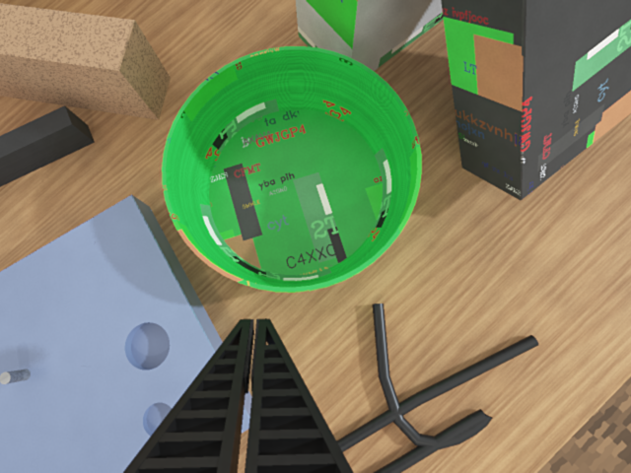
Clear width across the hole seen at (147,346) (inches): 0.9
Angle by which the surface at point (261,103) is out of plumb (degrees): 24
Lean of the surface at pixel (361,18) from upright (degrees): 0
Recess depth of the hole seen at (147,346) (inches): 0.3
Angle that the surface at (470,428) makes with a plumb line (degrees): 90
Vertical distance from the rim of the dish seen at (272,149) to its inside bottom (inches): 1.6
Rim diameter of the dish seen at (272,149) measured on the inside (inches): 4.7
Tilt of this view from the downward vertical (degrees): 12
